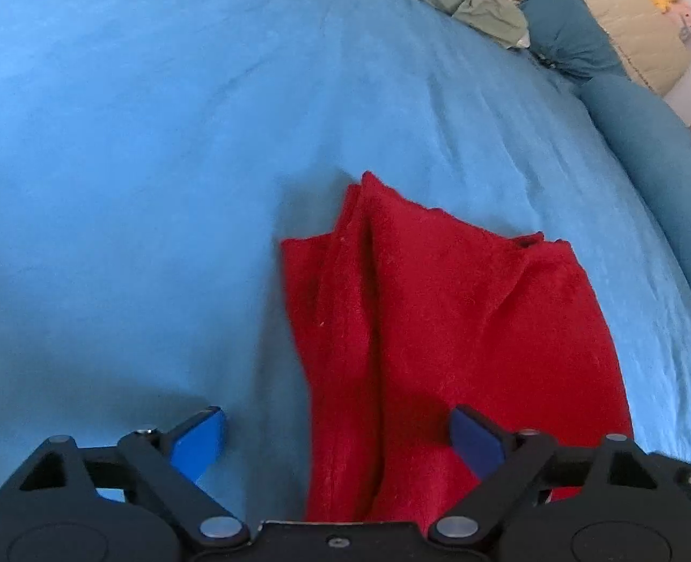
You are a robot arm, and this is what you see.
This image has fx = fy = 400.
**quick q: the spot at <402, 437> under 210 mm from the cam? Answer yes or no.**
yes

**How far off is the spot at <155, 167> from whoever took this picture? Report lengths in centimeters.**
Close to 17.8 cm.

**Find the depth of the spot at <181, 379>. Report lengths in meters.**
Estimated at 0.134 m.

